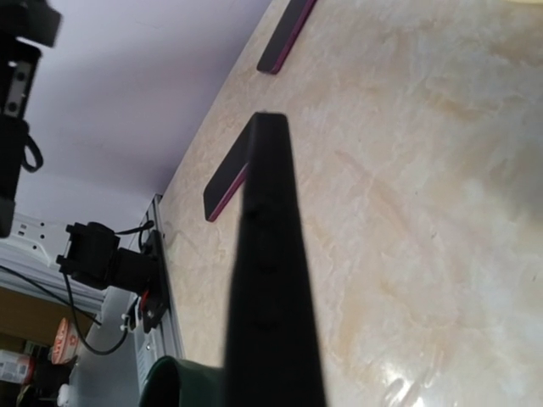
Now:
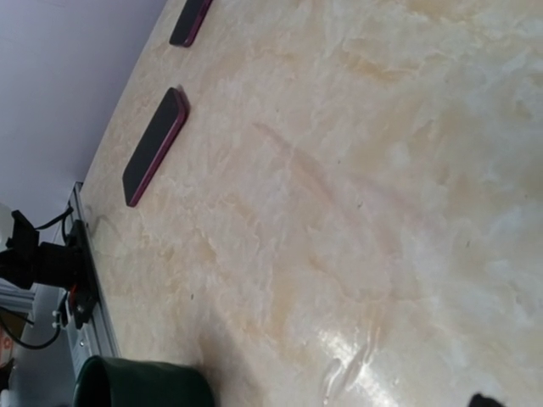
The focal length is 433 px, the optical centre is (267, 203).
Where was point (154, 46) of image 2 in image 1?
[241, 71]
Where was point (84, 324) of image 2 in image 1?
[152, 329]
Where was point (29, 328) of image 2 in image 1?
[95, 329]
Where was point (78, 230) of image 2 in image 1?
[154, 239]
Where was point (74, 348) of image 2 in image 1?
[139, 351]
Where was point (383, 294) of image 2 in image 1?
[449, 321]
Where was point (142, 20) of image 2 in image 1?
[230, 45]
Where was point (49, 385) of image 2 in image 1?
[110, 384]
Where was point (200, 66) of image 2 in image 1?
[286, 93]
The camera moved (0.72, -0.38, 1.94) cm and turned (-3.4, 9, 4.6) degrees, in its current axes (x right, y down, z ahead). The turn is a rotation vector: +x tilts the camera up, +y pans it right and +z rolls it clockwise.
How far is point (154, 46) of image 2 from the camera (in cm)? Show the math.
Match in image 1: (241, 71)
Lens distortion: too large to triangulate
Estimated depth ≈ 63.5 cm
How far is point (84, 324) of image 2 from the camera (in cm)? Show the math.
Match in image 1: (152, 329)
Lens distortion: too large to triangulate
Estimated depth ≈ 56.0 cm
